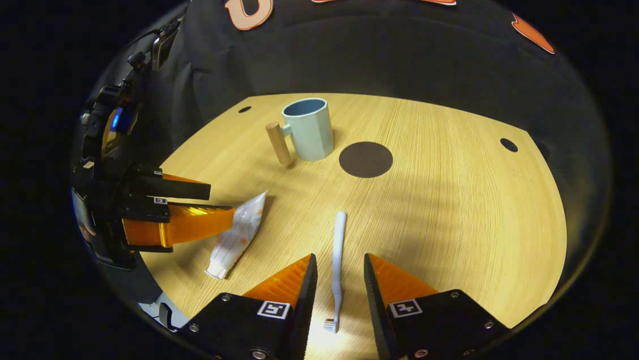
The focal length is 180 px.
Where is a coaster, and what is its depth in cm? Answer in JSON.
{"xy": [366, 159], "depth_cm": 28.9}
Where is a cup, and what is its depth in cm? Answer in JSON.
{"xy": [310, 128], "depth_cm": 24.9}
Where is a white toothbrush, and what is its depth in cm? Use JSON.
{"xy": [339, 264], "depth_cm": 17.7}
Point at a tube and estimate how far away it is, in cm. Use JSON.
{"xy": [237, 234], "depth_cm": 19.5}
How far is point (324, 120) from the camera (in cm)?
25.3
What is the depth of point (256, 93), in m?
0.57
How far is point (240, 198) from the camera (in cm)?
26.3
